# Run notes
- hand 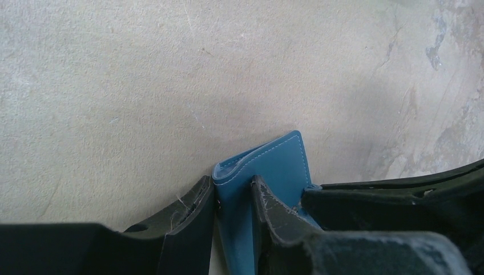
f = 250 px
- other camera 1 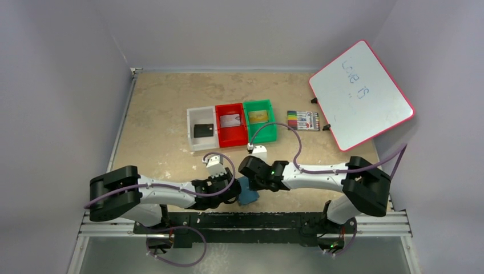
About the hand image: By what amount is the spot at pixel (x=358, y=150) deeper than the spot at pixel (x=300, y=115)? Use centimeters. 3.8
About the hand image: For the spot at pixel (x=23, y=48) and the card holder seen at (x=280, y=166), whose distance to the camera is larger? card holder seen at (x=280, y=166)
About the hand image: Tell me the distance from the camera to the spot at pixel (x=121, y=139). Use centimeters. 12.8
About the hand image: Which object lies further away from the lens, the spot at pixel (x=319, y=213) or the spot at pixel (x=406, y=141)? spot at pixel (x=406, y=141)
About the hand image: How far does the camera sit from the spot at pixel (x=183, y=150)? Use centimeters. 14.5
